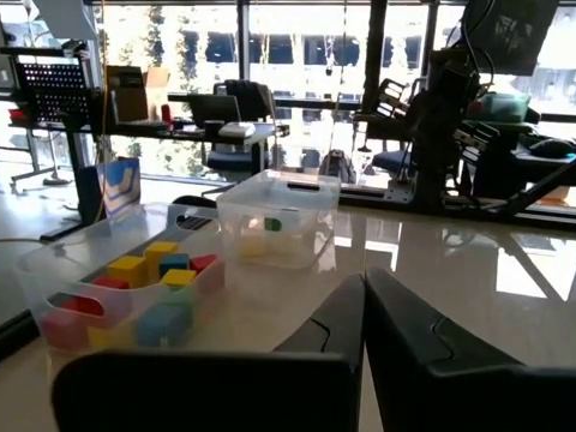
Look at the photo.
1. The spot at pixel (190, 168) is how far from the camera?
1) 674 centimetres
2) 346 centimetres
2
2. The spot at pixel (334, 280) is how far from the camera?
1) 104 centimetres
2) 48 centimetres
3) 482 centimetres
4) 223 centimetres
2
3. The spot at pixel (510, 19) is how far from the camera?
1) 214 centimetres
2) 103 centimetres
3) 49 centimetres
2
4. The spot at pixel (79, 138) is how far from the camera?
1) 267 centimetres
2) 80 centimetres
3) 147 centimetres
1
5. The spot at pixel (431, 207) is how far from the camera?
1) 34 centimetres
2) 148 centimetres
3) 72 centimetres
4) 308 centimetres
3
